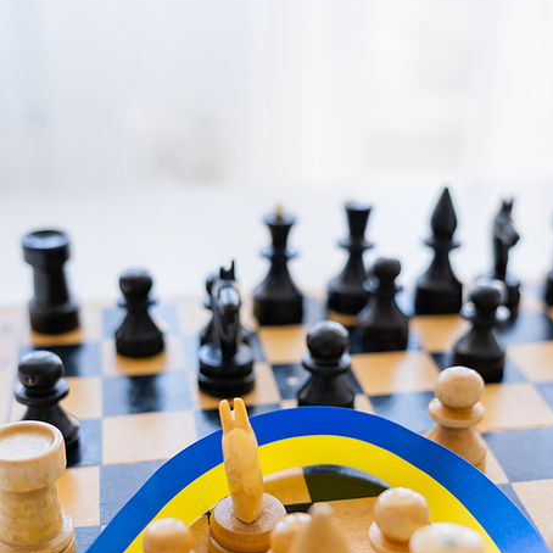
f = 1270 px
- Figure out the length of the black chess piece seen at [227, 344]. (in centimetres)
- 5.5 centimetres
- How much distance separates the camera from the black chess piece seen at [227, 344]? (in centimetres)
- 53.2 centimetres
